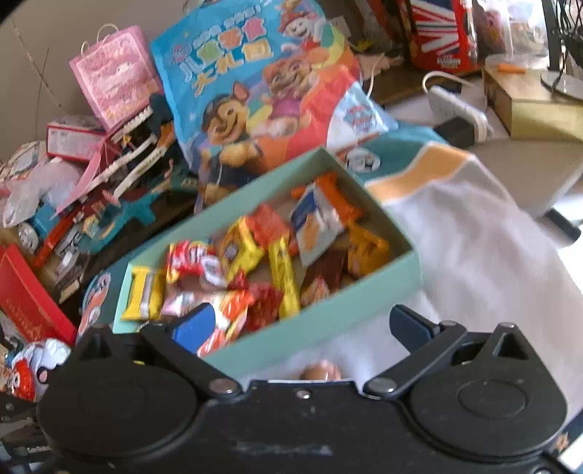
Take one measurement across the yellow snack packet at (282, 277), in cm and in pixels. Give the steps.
Real span: about 2.4 cm
Endpoints: (272, 279), (294, 275)
Apparent span = sqrt((294 - 272)^2 + (279 - 275)^2) = 22 px
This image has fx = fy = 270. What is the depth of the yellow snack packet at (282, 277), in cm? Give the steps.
Distance from the camera = focal length * real span / apparent span = 270 * 2.4 / 22 = 29.5 cm
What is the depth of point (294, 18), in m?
0.423
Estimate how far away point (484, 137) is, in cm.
35.1
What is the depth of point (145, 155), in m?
0.624
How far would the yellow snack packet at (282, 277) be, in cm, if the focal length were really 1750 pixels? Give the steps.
Distance from the camera = focal length * real span / apparent span = 1750 * 2.4 / 22 = 190.9 cm
